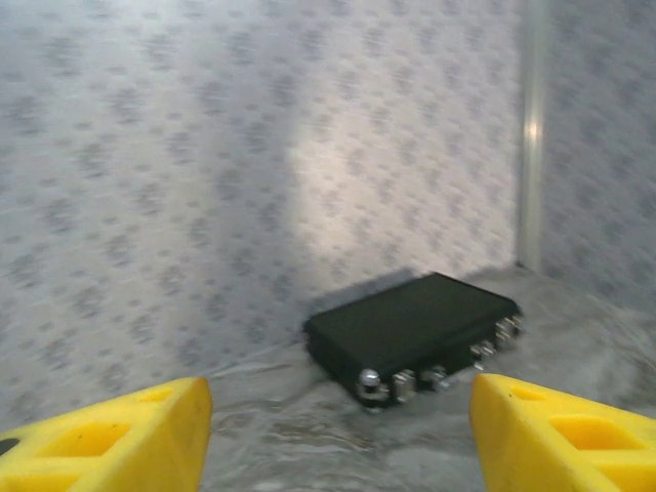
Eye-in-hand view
[request] Camera-to-black case located at 410,333 range?
A) 58 centimeters
B) 95 centimeters
[reply] A
[request] What's the camera depth reading for the surface at 591,74?
A) 75 centimeters
B) 52 centimeters
C) 37 centimeters
D) 26 centimeters
[reply] A
[request] i need the depth for the surface at 402,129
A) 75 centimeters
B) 20 centimeters
C) 39 centimeters
D) 145 centimeters
[reply] A
[request] Please tell me the depth of the surface at 484,30 as seen from the camera.
A) 134 centimeters
B) 79 centimeters
[reply] B
[request] Please tell me the depth of the surface at 71,134 as seen from the camera.
A) 53 centimeters
B) 30 centimeters
[reply] A
[request] am i right that the surface at 465,138 is further from camera than the surface at 196,245
A) No
B) Yes
[reply] B
[request] how far away is the surface at 422,270 from the camera in this shot
A) 85 centimeters
B) 52 centimeters
[reply] A
